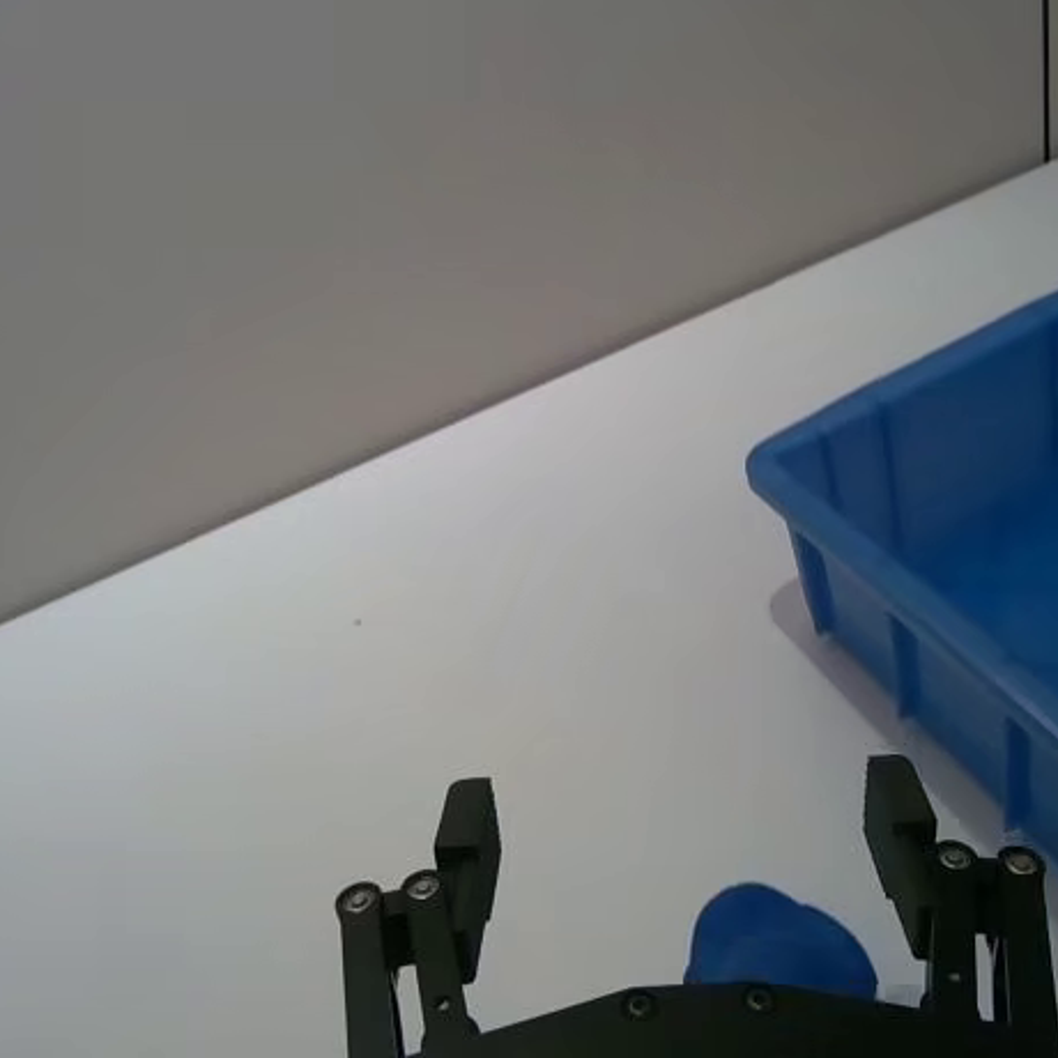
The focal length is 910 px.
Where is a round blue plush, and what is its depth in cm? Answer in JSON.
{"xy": [780, 946], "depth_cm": 19.5}
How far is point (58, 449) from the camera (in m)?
0.43
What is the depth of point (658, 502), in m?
0.40
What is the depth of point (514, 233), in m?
0.48
